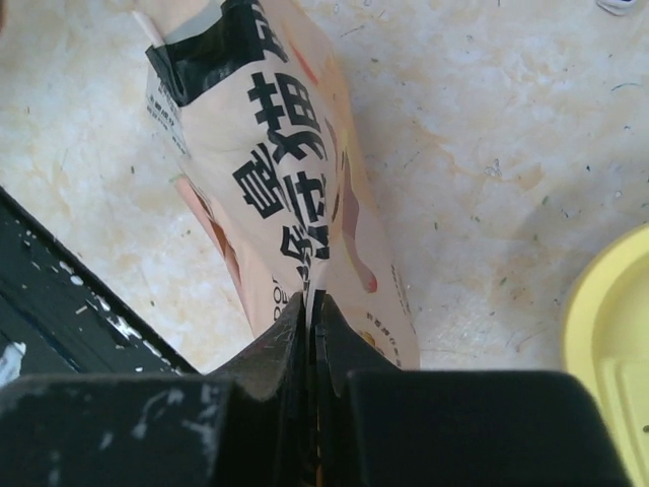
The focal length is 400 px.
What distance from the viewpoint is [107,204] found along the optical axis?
0.336m

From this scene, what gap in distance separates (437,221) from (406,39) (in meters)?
0.135

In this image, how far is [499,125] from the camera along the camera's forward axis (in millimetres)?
278

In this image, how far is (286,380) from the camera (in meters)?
0.072

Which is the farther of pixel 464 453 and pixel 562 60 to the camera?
pixel 562 60

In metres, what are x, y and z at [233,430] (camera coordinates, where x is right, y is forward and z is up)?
(-0.008, 0.033, -0.015)

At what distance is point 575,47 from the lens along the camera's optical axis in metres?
0.268

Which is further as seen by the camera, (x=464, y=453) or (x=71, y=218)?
(x=71, y=218)

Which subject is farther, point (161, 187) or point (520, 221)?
point (161, 187)

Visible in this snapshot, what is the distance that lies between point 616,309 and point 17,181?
0.454m

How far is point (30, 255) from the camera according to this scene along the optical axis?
13.73 inches

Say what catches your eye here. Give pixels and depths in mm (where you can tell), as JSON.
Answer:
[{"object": "litter box", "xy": [608, 335], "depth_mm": 186}, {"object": "black rail", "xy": [71, 325], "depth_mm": 342}, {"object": "pouch", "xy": [294, 183]}, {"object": "speckled tabletop", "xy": [487, 152], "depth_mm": 280}]

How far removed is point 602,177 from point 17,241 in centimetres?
47.3

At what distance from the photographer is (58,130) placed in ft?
1.125

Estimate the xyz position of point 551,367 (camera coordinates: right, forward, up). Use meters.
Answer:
(0.159, 0.276, -0.085)

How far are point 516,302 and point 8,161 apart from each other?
44.1 cm

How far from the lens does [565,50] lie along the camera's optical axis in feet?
0.884

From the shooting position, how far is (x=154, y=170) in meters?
0.327
